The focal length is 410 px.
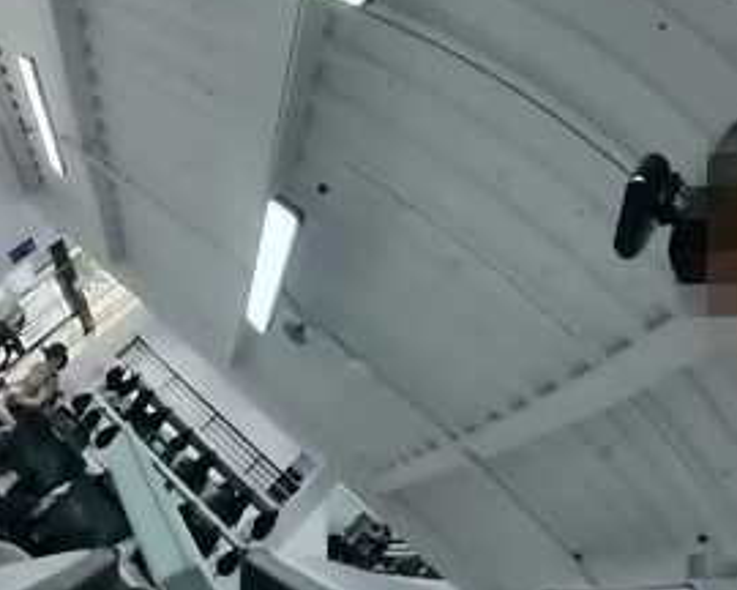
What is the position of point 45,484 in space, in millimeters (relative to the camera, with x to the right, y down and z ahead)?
(-1767, 1103, 1692)

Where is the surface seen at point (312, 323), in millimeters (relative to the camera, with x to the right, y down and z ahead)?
(-407, 212, 3154)

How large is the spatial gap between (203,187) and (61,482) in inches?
92.36

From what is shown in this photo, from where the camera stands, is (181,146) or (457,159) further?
(181,146)

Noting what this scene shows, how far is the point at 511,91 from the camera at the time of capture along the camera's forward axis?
1.674 metres

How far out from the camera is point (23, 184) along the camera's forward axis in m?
3.752

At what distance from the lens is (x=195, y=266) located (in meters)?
3.666

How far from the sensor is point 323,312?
10.357 feet

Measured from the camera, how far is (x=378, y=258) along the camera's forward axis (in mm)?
2566

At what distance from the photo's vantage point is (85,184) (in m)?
3.426

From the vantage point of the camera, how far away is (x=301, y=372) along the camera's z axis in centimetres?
383.9

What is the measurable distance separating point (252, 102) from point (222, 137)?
41.1cm

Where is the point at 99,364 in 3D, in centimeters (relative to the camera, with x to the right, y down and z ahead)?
(-305.9, 77.9, 405.7)

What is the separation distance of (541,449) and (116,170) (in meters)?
4.115

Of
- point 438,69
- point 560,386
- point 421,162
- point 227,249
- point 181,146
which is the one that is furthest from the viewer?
point 227,249

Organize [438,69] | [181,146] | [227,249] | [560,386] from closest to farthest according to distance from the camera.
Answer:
[438,69] < [560,386] < [181,146] < [227,249]

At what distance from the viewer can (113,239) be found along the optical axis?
12.875ft

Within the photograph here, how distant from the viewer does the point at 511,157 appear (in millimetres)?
1844

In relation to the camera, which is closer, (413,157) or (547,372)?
(413,157)

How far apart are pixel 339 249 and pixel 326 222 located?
0.193 meters

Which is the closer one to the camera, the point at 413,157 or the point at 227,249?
the point at 413,157

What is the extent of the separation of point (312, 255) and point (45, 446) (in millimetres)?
2118

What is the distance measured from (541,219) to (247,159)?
5.572 ft
